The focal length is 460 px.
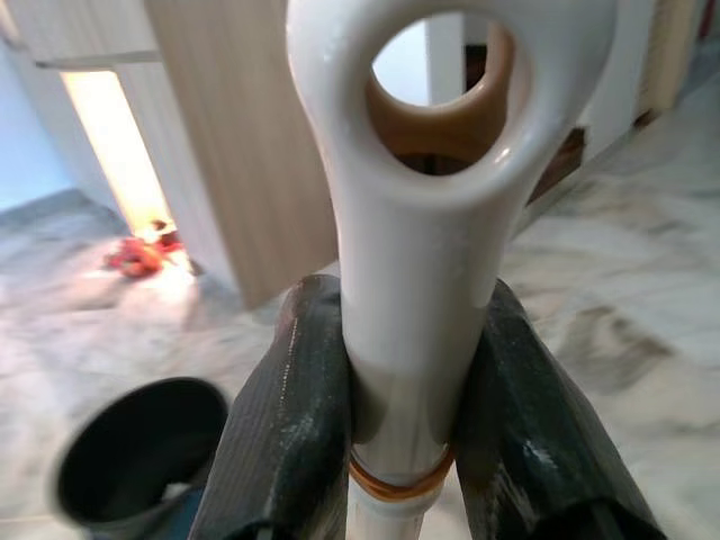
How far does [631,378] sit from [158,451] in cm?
102.0

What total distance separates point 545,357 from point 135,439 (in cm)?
97.8

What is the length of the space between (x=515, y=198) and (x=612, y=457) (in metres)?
0.037

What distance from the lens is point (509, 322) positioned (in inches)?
2.89

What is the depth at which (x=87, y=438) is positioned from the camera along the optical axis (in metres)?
0.802

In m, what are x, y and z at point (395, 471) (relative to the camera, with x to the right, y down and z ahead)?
(0.006, 0.038, 0.086)

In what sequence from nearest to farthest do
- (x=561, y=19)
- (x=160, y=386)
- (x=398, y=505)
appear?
1. (x=561, y=19)
2. (x=398, y=505)
3. (x=160, y=386)

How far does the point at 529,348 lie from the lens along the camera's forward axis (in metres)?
0.068

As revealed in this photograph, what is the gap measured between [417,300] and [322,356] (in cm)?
1.8

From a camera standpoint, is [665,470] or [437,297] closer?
[437,297]

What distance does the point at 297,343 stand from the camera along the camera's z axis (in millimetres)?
69

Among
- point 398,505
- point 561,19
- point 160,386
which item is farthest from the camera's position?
point 160,386

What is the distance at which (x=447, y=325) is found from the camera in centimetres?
6.1

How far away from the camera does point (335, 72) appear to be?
5.6cm

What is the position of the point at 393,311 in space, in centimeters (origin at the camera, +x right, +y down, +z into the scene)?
(0.4, 0.6, 5.9)

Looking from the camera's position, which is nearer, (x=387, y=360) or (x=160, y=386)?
(x=387, y=360)

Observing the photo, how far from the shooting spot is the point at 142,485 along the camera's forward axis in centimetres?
87.8

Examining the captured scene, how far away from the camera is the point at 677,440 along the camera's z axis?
906 mm

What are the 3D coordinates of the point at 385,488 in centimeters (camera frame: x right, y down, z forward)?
(0.4, 4.3, 8.9)

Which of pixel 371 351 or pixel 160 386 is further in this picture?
pixel 160 386

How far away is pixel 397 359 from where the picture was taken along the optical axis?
65 mm

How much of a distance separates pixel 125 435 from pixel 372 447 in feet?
3.080

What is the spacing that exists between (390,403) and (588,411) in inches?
1.11
